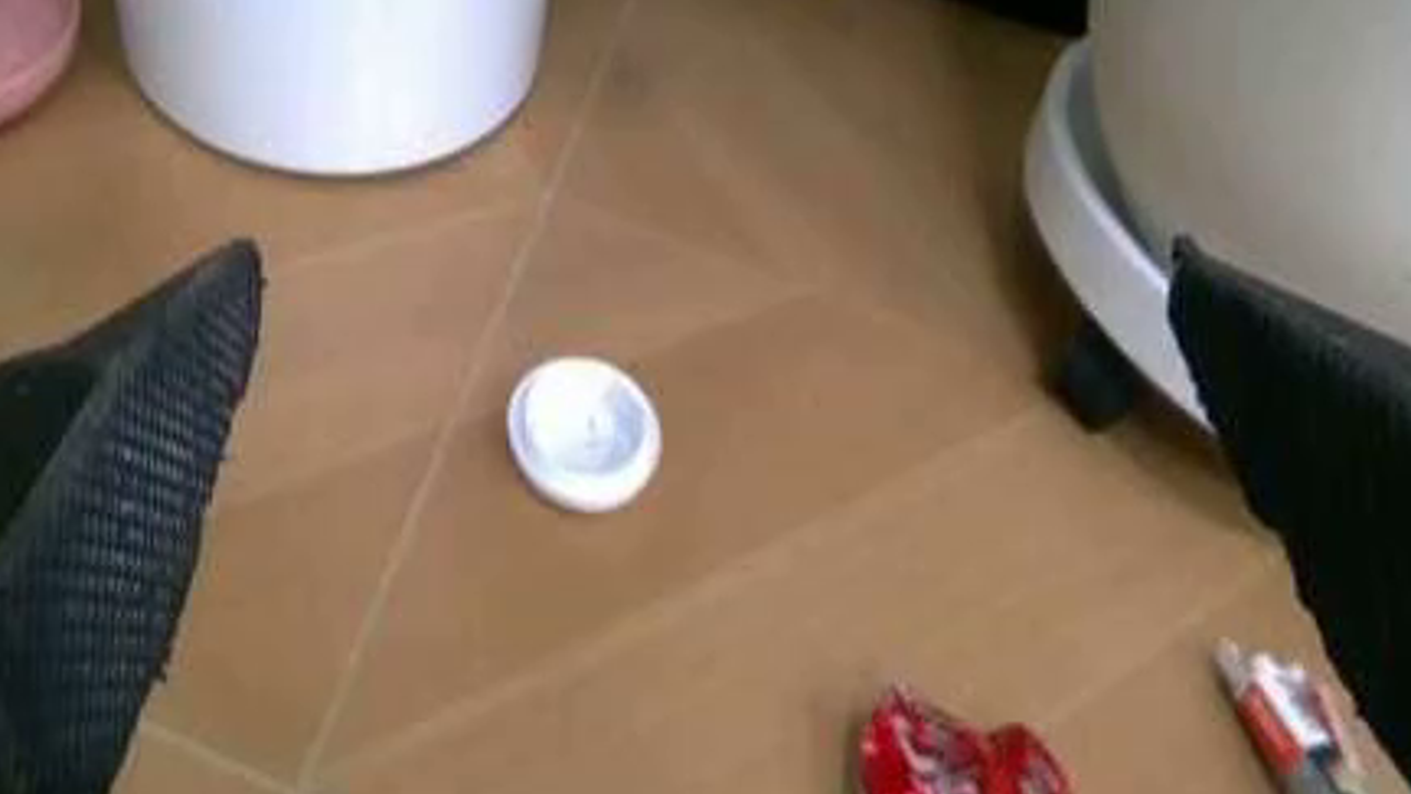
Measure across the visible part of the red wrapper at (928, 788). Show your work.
Real size ≈ 5.5 cm
Edges: (864, 791), (981, 787)
Size in the image = √((981 - 864)² + (791 - 787)²) = 117 px
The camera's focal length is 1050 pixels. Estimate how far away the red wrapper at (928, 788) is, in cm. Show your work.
Distance from the camera = focal length · real size / size in the image = 1050 · 5.5 / 117 = 49.4 cm
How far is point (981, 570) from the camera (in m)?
0.64
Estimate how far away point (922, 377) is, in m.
0.74
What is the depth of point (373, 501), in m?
0.60
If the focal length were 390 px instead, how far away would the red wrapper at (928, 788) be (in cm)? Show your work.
Distance from the camera = focal length · real size / size in the image = 390 · 5.5 / 117 = 18.3 cm
